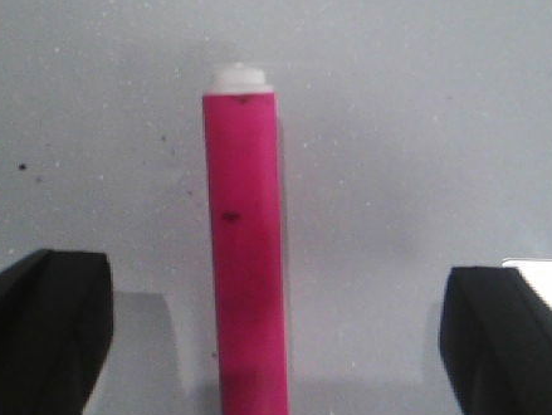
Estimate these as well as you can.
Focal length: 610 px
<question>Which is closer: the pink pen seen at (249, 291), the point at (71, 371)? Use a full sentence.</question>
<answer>In the comparison between the pink pen seen at (249, 291) and the point at (71, 371), the closer to the camera is the point at (71, 371).</answer>
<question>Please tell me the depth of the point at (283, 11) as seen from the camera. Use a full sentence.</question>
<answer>The range from the camera to the point at (283, 11) is 141 mm.</answer>
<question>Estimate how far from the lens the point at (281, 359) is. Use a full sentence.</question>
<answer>The camera's distance to the point at (281, 359) comes out to 144 mm.</answer>
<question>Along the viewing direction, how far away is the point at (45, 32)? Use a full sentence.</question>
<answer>The depth of the point at (45, 32) is 145 mm.</answer>
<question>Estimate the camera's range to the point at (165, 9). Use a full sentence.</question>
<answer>From the viewpoint of this photo, the point at (165, 9) is 143 mm away.</answer>
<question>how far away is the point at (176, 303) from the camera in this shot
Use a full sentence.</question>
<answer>The camera's distance to the point at (176, 303) comes out to 154 mm.</answer>
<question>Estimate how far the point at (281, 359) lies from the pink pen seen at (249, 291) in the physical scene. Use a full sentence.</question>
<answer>The Euclidean distance from the pink pen seen at (249, 291) to the point at (281, 359) measures 18 mm.</answer>
